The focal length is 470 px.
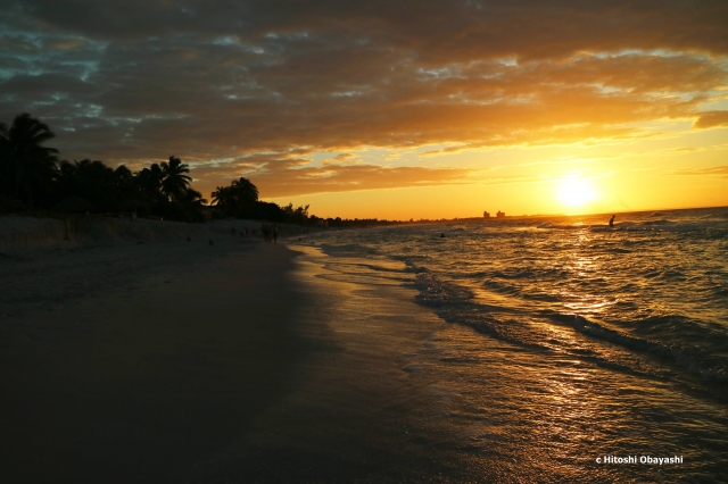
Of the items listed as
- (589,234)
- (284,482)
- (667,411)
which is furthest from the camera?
(589,234)

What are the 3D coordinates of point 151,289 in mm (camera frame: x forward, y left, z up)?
(10789, 4853, -1080)

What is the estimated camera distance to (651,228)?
4597 centimetres

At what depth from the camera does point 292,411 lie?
437 cm

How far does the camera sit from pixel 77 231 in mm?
32219

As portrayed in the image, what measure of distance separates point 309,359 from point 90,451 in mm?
3129

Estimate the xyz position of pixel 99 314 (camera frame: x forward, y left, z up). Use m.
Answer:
(7.57, 4.25, -1.16)

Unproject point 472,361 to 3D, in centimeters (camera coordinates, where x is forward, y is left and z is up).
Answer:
(643, -148, -164)

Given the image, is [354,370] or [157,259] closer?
[354,370]

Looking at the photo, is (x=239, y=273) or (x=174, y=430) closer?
(x=174, y=430)

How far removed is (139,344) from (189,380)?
156 centimetres

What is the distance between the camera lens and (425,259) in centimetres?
2600

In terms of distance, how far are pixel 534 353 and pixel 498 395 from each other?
2.07 m

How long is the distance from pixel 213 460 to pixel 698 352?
6.43 metres

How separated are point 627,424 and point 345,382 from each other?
9.28 ft

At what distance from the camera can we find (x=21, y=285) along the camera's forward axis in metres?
10.3

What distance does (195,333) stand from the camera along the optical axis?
7062 millimetres

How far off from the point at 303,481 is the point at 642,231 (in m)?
46.4

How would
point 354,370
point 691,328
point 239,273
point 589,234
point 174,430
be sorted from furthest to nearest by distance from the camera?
point 589,234 > point 239,273 > point 691,328 > point 354,370 > point 174,430

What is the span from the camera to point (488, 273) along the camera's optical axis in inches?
700

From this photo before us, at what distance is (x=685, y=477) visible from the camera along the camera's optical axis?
11.3 feet

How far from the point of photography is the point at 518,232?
5775cm
